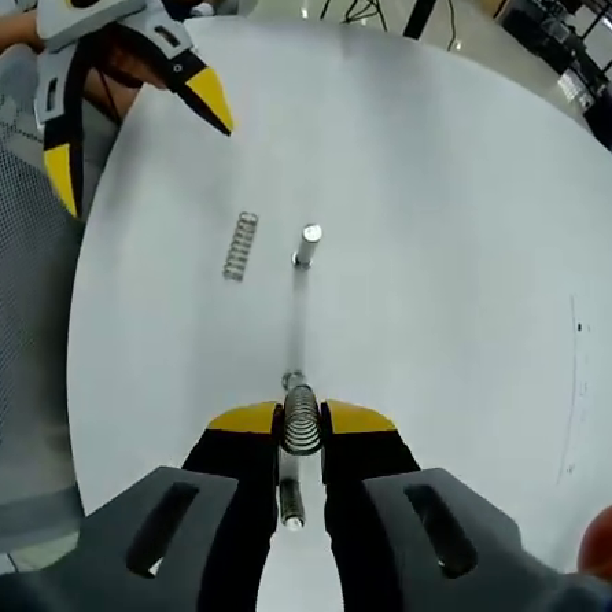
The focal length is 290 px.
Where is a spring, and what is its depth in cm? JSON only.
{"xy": [244, 231], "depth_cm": 22.7}
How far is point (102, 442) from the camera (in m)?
0.174
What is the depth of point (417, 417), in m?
0.202
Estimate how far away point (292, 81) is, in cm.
28.0
